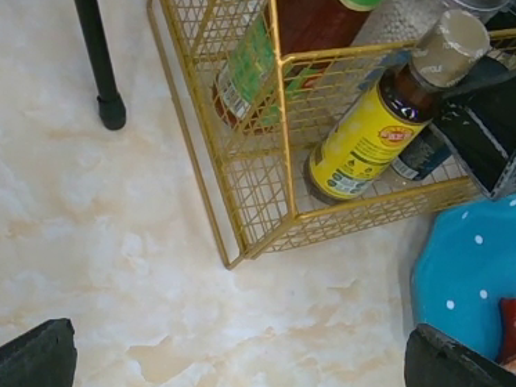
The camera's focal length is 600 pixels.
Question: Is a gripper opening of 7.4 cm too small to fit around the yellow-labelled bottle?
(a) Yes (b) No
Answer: b

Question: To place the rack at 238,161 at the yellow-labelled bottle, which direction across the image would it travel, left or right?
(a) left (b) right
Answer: b

